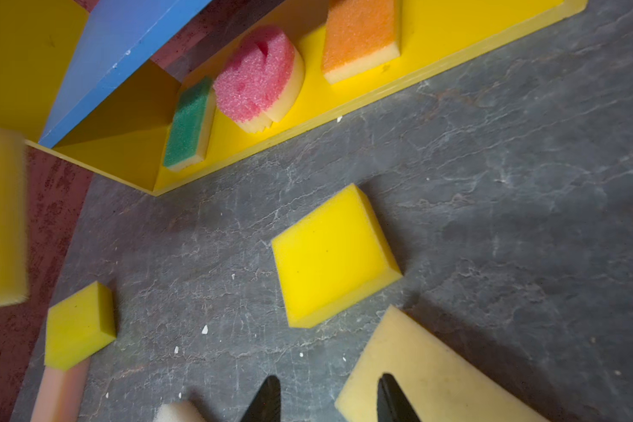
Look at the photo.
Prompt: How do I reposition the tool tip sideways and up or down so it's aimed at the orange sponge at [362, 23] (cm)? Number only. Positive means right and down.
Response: 3.8, -12.4

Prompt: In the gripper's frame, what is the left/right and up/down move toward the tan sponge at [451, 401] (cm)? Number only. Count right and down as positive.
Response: 6.6, 5.1

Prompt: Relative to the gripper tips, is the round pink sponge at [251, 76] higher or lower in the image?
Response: higher

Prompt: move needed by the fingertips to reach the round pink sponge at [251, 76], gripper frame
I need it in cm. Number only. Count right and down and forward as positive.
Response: -6.8, -8.4, 26.2

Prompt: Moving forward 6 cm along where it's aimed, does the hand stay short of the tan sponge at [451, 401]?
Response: no

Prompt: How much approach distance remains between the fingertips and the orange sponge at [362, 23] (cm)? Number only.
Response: 23.6

